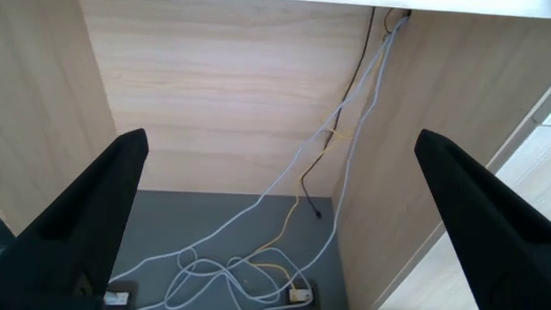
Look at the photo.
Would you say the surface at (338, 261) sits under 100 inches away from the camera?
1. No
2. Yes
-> 2.
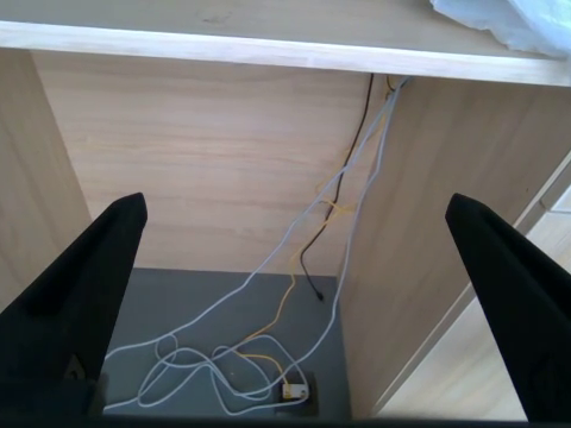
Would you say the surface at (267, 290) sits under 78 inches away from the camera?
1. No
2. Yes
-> 2.
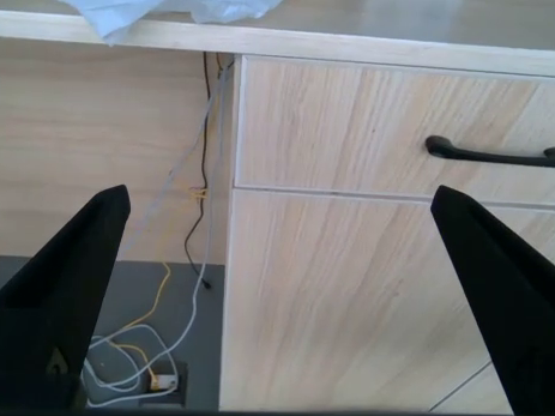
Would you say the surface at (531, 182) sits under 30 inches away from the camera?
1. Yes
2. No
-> 1.
